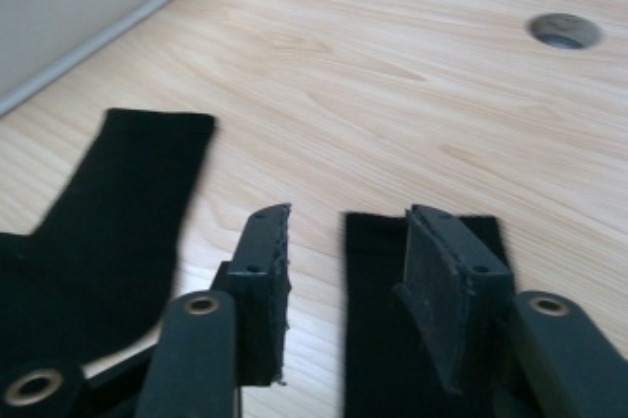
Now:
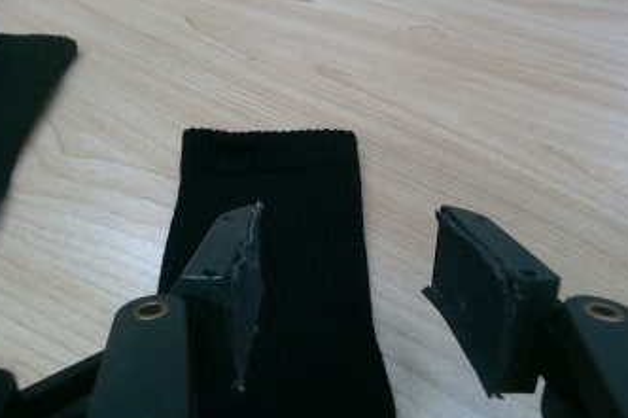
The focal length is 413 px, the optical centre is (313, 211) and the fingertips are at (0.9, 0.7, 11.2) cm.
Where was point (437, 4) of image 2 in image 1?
[545, 84]
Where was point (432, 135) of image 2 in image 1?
[566, 219]
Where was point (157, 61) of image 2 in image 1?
[292, 137]
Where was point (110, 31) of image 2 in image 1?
[242, 106]
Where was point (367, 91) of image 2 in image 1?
[495, 172]
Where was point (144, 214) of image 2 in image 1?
[308, 290]
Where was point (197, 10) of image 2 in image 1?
[319, 87]
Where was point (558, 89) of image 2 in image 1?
out of view
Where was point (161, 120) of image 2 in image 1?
[306, 196]
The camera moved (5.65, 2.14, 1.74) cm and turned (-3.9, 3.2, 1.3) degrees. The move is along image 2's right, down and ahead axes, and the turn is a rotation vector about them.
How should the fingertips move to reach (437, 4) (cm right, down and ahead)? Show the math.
In image 1: (545, 84)
Lens distortion: small
Corrected for the turn = (545, 84) rotated by (3.9, -3.2, -1.3) degrees = (517, 52)
Shift in x = 517 − 437 = 80 px
Pixels from centre = 517 − 313 = 204 px
Depth = (focal length × move right − pixels from centre × move ahead) / shift = (413 × 5.65 − 204 × 1.74) / 80 = (2333.45 − 354.96) / 80 = 1978.49 / 80 = 24.7 cm
Right of the camera ≈ 7.6 cm
Down from the camera ≈ -12.4 cm
From the fingertips = (right, down, depth) − fingertips = (7.6, -12.4, 24.7) − (0.9, 0.7, 11.2) = (6.7, -13.1, 13.5) cm
Would closing now pinch that exact spot? no
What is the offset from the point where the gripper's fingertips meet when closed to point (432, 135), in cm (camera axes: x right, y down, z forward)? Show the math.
In image 1: (566, 219)
Lens distortion: small
Corrected for the turn = (566, 219) rotated by (3.9, -3.2, -1.3) degrees = (535, 186)
Shift in x = 535 − 432 = 103 px
Pixels from centre = 535 − 313 = 222 px
Depth = (focal length × move right − pixels from centre × move ahead) / shift = (413 × 5.65 − 222 × 1.74) / 103 = (2333.45 − 386.28) / 103 = 1947.17 / 103 = 18.9 cm
Right of the camera = (x − centre x) × depth / focal length = (432 − 313) × 18.9 / 413 = 5.4 cm
Down from the camera = (y − centre y) × depth / focal length = (135 − 211) × 18.9 / 413 = -3.5 cm
From the fingertips = (right, down, depth) − fingertips = (5.4, -3.5, 18.9) − (0.9, 0.7, 11.2) = (4.5, -4.2, 7.7) cm
Would closing now pinch that exact spot? no
